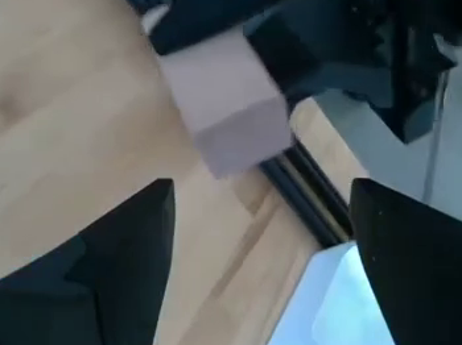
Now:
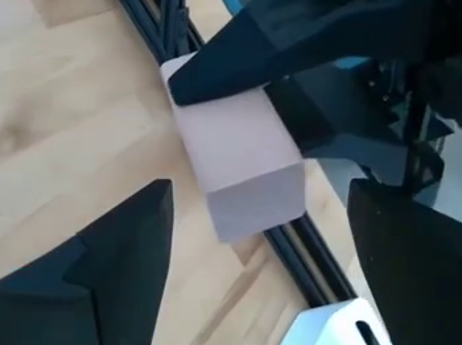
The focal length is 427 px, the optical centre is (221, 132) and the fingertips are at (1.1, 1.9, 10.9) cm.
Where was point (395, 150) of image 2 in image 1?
[380, 72]
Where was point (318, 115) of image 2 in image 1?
[302, 47]
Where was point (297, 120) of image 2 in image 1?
[278, 55]
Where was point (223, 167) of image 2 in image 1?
[206, 108]
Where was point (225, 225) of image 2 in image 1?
[219, 165]
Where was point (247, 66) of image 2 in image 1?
[220, 7]
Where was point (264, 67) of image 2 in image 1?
[236, 6]
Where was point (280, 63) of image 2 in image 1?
[251, 0]
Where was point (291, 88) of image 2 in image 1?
[274, 26]
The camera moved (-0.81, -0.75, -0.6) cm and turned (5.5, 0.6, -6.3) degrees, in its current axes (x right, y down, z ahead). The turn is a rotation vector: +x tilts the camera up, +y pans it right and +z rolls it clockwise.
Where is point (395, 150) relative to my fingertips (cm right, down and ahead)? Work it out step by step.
Match in image 1: (380, 72)
Lens distortion: small
With the camera's turn undone = (380, 72) rotated by (-5.5, -0.6, 6.3) degrees = (377, 131)
Shift in y = 131 − 150 = -19 px
Pixels from centre = 131 − 132 = -1 px
Depth = (focal length × move down − pixels from centre × move ahead) ÷ shift = (427 × (-0.75) − (-1) × (-0.6)) ÷ (-19) = (-320.25 − 0.6) ÷ (-19) = -320.85 ÷ (-19) = 16.9 cm
Right of the camera = (x − centre x) × depth ÷ focal length = (395 − 221) × 16.9 ÷ 427 = 6.9 cm
Down from the camera = (y − centre y) × depth ÷ focal length = (150 − 132) × 16.9 ÷ 427 = 0.7 cm
From the fingertips = (right, down, depth) − fingertips = (6.9, 0.7, 16.9) − (1.1, 1.9, 10.9) = (5.8, -1.2, 6.0) cm
Would the fingertips close on that exact spot? no
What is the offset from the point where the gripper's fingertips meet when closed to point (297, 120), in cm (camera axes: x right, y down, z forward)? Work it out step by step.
Match in image 1: (278, 55)
Lens distortion: small
With the camera's turn undone = (278, 55) rotated by (-5.5, -0.6, 6.3) degrees = (279, 103)
Shift in x = 279 − 297 = -18 px
Pixels from centre = 279 − 221 = 58 px
Depth = (focal length × move right − pixels from centre × move ahead) ÷ shift = (427 × (-0.81) − 58 × (-0.6)) ÷ (-18) = (-345.87 − (-34.8)) ÷ (-18) = -311.07 ÷ (-18) = 17.3 cm
Right of the camera = (x − centre x) × depth ÷ focal length = (297 − 221) × 17.3 ÷ 427 = 3.1 cm
Down from the camera = (y − centre y) × depth ÷ focal length = (120 − 132) × 17.3 ÷ 427 = -0.5 cm
From the fingertips = (right, down, depth) − fingertips = (3.1, -0.5, 17.3) − (1.1, 1.9, 10.9) = (2.0, -2.4, 6.4) cm
Would the fingertips close on that exact spot? no
